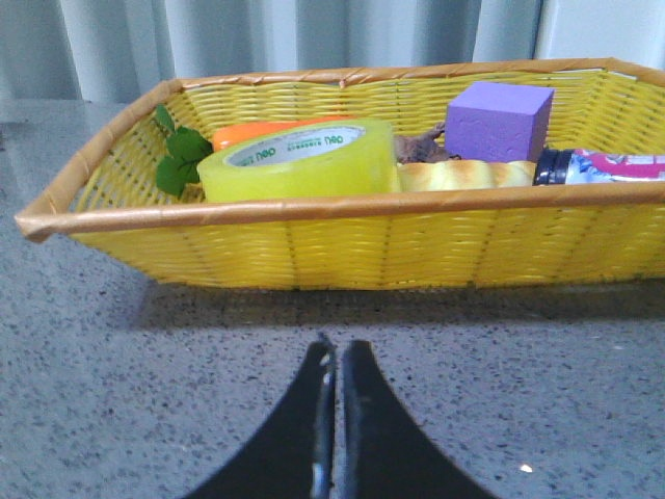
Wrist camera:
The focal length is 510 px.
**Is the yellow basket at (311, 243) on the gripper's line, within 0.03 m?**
yes

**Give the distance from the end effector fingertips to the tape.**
approximately 0.149 m

